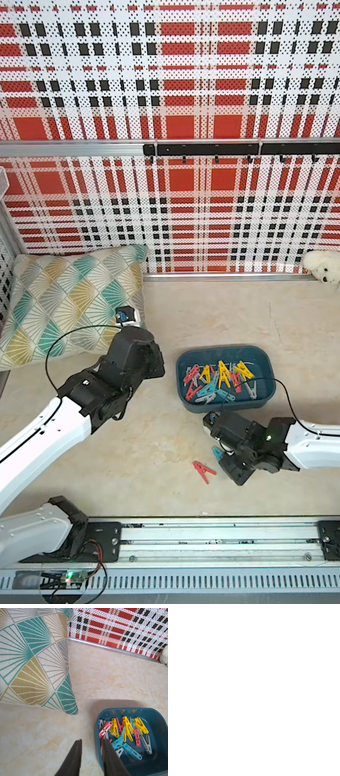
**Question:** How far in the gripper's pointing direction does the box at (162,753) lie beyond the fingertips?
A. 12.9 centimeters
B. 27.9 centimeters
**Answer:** A

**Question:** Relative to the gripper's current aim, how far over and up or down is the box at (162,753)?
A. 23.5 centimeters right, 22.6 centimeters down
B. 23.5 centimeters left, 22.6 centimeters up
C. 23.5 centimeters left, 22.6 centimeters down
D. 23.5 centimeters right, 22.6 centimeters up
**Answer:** A

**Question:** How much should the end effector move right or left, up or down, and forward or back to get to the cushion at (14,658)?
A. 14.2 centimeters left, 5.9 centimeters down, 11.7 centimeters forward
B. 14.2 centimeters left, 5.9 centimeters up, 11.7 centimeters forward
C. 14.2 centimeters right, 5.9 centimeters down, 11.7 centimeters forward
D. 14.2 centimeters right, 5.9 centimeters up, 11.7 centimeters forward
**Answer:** B

